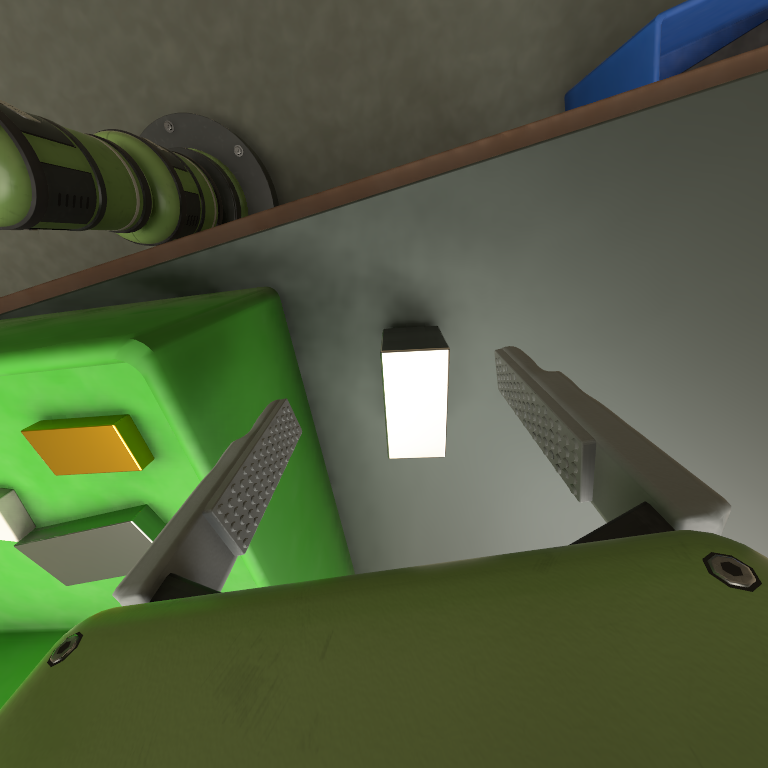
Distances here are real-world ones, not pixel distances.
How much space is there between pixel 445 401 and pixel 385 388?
0.048 meters

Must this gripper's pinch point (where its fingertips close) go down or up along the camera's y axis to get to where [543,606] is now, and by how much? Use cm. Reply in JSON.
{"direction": "down", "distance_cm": 2.2}

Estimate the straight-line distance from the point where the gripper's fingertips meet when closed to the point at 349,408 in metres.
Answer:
0.158

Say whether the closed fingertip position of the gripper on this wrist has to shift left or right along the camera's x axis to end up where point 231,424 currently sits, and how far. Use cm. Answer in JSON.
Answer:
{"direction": "left", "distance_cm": 8.9}

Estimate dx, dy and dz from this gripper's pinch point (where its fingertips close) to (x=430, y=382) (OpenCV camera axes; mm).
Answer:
(31, -6, 69)

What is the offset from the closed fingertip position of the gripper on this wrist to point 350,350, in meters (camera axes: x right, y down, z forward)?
(-0.035, -0.036, 0.123)

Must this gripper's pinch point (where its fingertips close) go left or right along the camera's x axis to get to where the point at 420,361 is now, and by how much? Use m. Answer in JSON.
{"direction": "right", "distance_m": 0.023}

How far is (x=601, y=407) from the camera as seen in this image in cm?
8.1

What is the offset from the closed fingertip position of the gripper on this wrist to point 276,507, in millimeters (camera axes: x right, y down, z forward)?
(-79, 82, 58)

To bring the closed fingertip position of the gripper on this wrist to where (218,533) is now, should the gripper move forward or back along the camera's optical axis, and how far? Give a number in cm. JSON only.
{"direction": "back", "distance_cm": 5.5}

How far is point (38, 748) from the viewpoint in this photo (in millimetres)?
36

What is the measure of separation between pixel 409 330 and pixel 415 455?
10.7 centimetres

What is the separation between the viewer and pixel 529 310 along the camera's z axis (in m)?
0.249

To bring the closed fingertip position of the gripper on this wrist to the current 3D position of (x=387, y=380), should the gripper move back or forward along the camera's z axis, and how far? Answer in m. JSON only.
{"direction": "forward", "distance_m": 0.070}

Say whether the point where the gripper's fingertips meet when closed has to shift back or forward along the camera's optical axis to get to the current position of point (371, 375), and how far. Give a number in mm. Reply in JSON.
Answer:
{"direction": "forward", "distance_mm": 134}

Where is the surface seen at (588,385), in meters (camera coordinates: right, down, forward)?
(0.198, 0.001, 0.279)

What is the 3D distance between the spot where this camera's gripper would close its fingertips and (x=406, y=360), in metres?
0.067

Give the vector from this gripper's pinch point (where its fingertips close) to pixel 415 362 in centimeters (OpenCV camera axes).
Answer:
(1.9, -2.1, 6.3)

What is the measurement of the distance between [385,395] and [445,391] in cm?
4.6

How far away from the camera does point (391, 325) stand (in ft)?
0.846
